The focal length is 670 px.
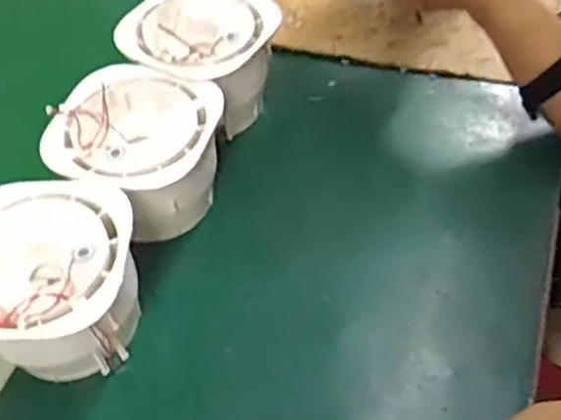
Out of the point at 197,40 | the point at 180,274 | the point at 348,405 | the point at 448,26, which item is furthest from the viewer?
the point at 448,26

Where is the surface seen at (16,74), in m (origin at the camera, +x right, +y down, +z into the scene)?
(-0.406, -0.208, 1.035)

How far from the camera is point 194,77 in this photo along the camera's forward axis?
609mm

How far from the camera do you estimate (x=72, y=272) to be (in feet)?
1.588

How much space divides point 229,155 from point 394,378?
28.4 cm

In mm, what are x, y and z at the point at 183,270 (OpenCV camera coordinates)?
(-87, 54, 599)

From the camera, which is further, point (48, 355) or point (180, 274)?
point (180, 274)

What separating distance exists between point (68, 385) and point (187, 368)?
9.5cm

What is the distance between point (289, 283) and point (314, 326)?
48 millimetres

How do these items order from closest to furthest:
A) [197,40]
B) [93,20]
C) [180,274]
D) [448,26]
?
[180,274] → [197,40] → [448,26] → [93,20]

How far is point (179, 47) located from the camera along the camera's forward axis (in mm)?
647

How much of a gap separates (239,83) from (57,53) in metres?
0.493

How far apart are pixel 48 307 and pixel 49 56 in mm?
670

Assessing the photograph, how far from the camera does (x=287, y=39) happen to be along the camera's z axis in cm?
79.3

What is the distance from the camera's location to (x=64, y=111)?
0.582 m

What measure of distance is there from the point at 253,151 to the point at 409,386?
284mm

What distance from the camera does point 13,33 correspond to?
1063 millimetres

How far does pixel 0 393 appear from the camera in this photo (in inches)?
21.02

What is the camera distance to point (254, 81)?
67.5 cm

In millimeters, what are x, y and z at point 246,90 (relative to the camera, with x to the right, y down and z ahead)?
(-33, -118, 668)

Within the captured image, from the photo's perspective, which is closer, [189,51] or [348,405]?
[348,405]

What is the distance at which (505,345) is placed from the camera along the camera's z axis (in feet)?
1.721

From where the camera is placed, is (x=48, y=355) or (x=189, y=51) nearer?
(x=48, y=355)
